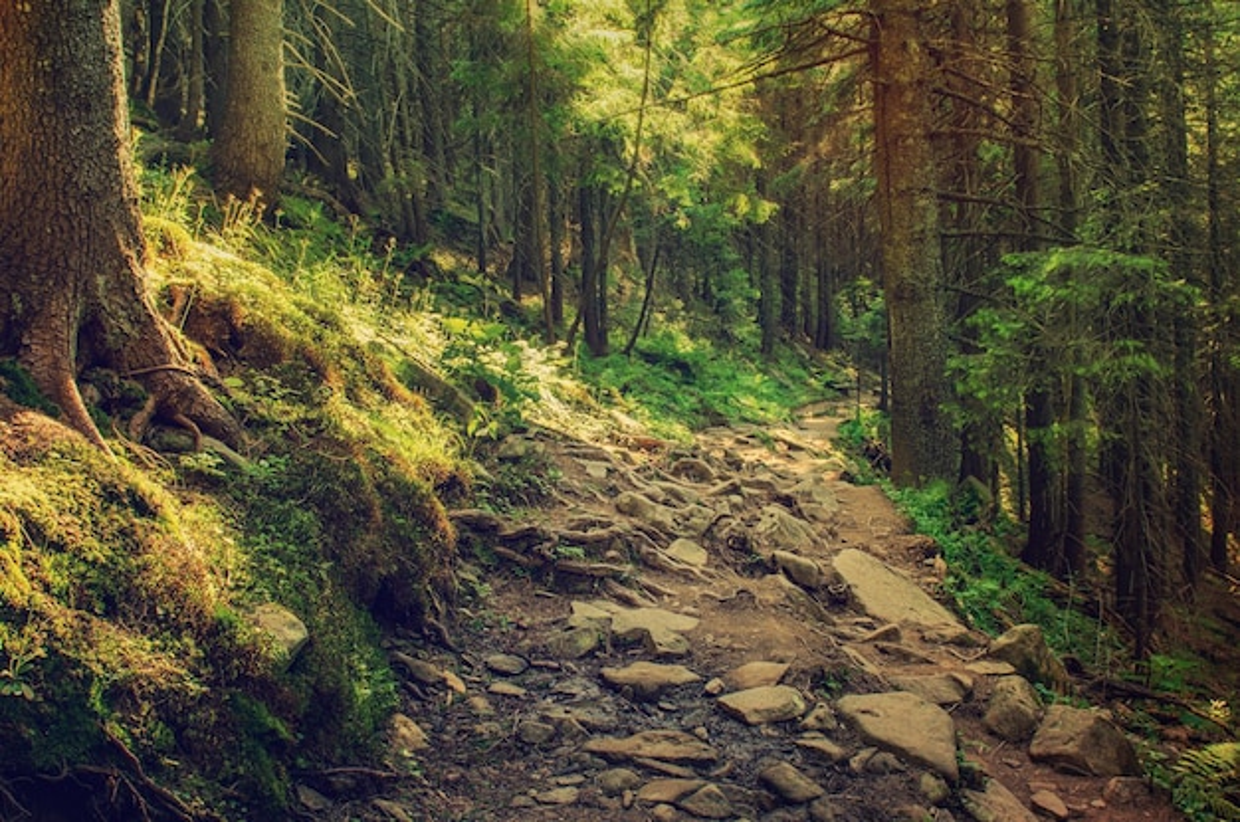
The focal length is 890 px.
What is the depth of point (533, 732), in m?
4.668
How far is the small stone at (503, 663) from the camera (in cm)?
548.2
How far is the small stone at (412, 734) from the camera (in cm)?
444.5
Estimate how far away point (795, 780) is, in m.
4.285
